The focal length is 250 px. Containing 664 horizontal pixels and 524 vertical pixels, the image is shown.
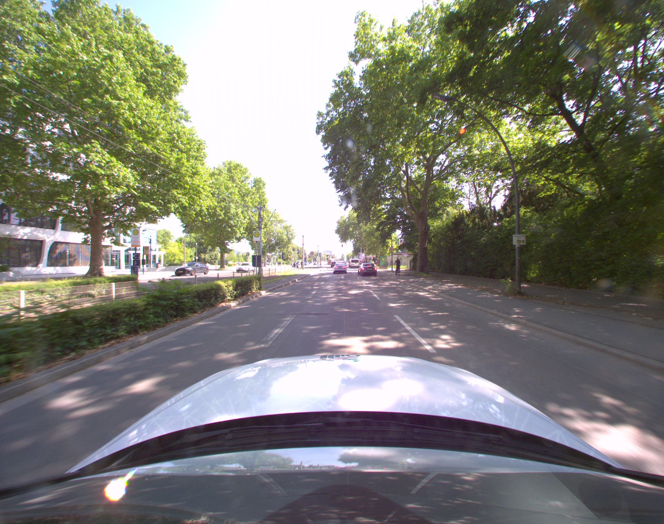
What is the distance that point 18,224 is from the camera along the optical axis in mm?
26867

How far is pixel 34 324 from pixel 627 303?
567 inches

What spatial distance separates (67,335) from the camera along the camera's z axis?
4146 mm

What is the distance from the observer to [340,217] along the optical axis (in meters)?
69.3

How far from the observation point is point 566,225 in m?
11.1

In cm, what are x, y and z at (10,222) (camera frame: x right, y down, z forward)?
(-3449, -402, 2630)

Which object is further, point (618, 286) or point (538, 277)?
point (538, 277)

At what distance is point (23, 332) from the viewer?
350 cm

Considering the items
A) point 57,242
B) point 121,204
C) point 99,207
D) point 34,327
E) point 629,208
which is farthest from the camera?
point 57,242

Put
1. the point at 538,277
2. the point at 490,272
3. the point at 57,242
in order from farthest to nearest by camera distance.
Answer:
the point at 57,242 > the point at 490,272 > the point at 538,277

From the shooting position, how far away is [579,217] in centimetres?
1036

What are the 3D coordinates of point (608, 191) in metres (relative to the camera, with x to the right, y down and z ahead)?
(9.81, -2.45, 8.95)

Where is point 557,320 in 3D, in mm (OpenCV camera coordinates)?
(5405, 1461, 6069)

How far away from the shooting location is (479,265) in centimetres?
1889

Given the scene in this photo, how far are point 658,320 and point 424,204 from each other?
17.7m

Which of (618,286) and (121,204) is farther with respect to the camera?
(121,204)

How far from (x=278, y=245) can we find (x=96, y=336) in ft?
243

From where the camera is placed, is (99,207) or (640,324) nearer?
(640,324)

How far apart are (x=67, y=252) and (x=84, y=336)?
40.2 metres

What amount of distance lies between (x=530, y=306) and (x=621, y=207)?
566cm

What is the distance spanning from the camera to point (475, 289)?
1243 cm

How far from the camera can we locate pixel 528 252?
14.3 meters

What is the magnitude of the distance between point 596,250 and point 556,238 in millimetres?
1918
